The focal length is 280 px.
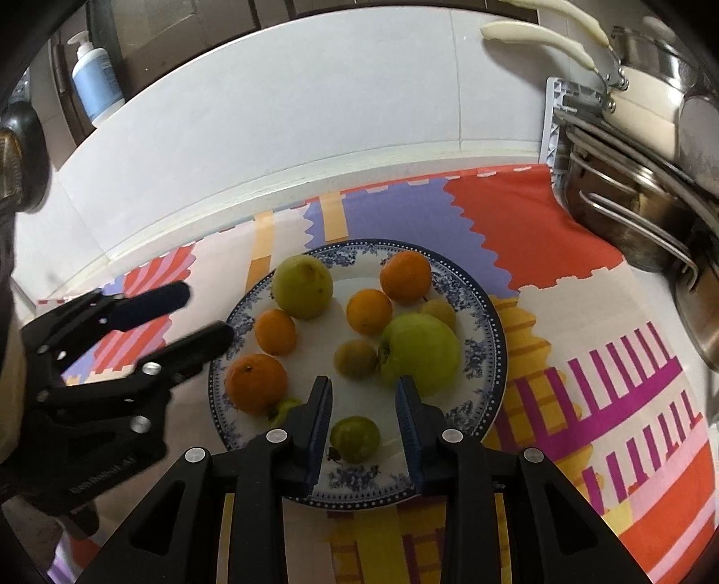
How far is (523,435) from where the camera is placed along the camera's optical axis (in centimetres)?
13.8

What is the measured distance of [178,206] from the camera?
0.30 meters

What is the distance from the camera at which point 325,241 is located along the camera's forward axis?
29.0cm

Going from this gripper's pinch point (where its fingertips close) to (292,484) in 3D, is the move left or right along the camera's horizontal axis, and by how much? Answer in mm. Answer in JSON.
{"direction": "left", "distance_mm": 21}

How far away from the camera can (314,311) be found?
0.21 m

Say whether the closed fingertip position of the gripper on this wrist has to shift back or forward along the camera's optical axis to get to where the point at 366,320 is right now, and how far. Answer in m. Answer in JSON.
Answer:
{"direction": "forward", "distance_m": 0.052}

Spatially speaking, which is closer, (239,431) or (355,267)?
(239,431)

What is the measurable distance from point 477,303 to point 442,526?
5.98 inches

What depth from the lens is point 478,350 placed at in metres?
0.17

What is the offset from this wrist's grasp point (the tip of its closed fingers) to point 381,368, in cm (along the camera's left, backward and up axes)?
(-0.9, -2.8, 0.3)

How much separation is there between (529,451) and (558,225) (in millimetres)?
282

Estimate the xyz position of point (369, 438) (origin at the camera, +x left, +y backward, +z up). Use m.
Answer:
(-0.003, -0.135, -0.068)

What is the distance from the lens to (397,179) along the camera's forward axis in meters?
0.31

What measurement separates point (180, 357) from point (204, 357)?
0.01 metres

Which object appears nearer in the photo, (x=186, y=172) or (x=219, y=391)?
(x=219, y=391)

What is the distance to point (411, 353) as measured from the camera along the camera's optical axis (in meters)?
0.14

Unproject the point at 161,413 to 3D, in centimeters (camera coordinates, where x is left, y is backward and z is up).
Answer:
(7.7, -8.0, -4.0)

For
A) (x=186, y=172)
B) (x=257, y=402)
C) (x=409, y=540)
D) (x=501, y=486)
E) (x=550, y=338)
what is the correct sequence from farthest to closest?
(x=186, y=172)
(x=550, y=338)
(x=257, y=402)
(x=409, y=540)
(x=501, y=486)

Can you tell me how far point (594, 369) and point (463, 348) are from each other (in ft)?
0.36

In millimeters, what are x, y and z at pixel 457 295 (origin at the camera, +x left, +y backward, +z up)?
(-71, -201, 11)

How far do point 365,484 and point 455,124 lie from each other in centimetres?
37.1

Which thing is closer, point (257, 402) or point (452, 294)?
point (257, 402)

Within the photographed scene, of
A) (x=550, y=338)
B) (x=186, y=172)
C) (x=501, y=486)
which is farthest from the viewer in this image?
(x=186, y=172)

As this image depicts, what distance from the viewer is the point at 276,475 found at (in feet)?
0.21

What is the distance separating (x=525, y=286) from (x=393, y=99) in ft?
0.80

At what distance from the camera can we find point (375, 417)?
16.2 cm

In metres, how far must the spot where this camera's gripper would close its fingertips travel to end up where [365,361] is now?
0.04
